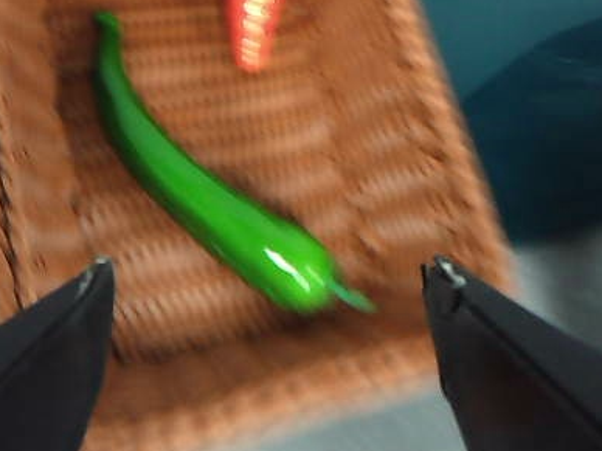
Is the wicker basket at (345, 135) rightward of where the gripper currently is?
[A] Yes [B] No
A
Is the green pepper at (280, 259) less than 100 mm from the gripper's fingertips?
[A] Yes [B] No
B
